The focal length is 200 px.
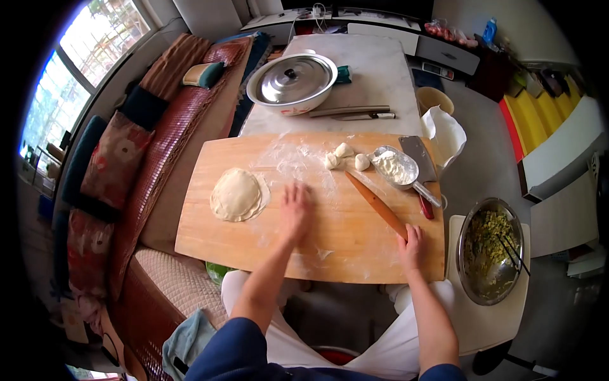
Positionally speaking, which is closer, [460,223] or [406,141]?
[460,223]

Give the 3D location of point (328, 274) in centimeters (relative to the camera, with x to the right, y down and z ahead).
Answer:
(3.7, 20.7, 51.0)

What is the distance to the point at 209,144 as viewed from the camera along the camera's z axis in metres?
0.76

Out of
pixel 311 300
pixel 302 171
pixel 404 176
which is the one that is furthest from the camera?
pixel 311 300

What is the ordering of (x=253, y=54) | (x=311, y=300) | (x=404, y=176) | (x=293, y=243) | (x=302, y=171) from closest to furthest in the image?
(x=293, y=243)
(x=404, y=176)
(x=302, y=171)
(x=311, y=300)
(x=253, y=54)

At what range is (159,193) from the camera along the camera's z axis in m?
0.80

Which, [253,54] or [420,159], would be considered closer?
[420,159]

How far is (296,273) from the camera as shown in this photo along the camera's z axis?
20.46 inches

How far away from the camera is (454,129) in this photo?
2.112 ft

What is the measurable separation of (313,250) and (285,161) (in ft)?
1.04

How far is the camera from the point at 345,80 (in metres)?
0.76

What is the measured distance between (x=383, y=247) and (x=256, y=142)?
588mm

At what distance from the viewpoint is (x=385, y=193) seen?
571mm

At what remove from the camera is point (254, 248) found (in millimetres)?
559

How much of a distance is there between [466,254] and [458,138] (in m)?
0.49

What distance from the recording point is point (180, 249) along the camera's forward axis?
0.59m

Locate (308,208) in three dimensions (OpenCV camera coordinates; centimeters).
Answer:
(-2.1, 2.8, 56.9)

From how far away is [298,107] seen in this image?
66.2 centimetres

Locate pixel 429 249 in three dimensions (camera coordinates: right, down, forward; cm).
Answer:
(32.6, 14.2, 47.5)

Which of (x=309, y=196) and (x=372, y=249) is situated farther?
(x=309, y=196)

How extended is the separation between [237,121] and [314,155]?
0.89m

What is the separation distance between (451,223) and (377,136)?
39.8 cm

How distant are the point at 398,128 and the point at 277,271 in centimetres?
63.6
